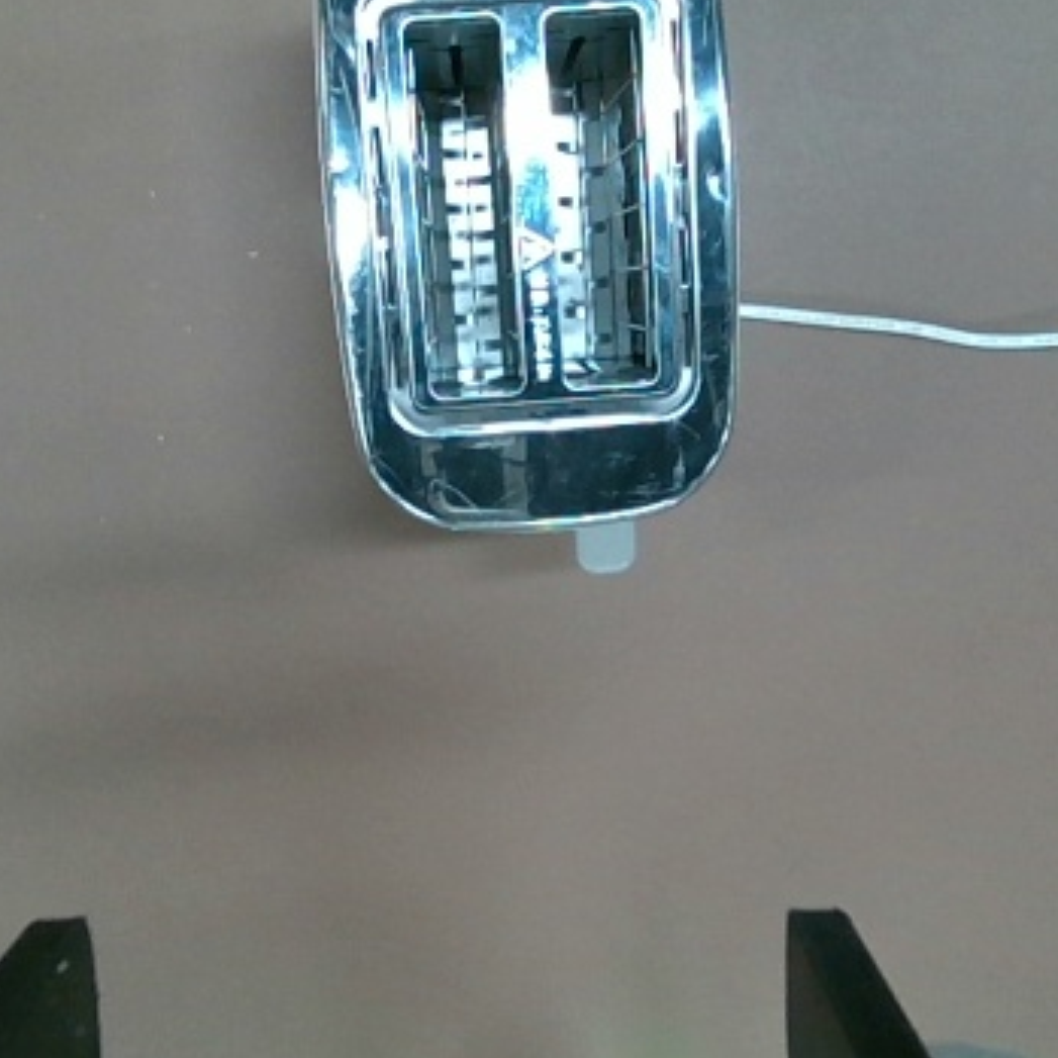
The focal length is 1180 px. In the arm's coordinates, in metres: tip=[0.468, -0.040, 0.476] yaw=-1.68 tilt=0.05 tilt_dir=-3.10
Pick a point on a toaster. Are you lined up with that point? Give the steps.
Toaster: pixel (532, 189)
Where the gripper would land: (478, 527)
Offset right in the image ≈ 0.022 m
Offset up in the image ≈ 0.130 m
Image right, in the arm's axes = (cos(yaw), sin(yaw)) = (cos(-1.68), sin(-1.68)) = (-0.109, -0.994)
Image up, in the arm's axes = (-sin(yaw), cos(yaw)) = (0.994, -0.109)
Move = offset right * image right + offset up * image up = 0.022 * (-0.109, -0.994) + 0.130 * (0.994, -0.109) = (0.127, -0.036) m
Goal = tip + move = (0.468, -0.040) + (0.127, -0.036) = (0.595, -0.076) m
Length of the move = sqrt(0.127^2 + (-0.036)^2) = 0.132 m
Lined up (within 0.02 m)? 0.132 >= 0.02, so no
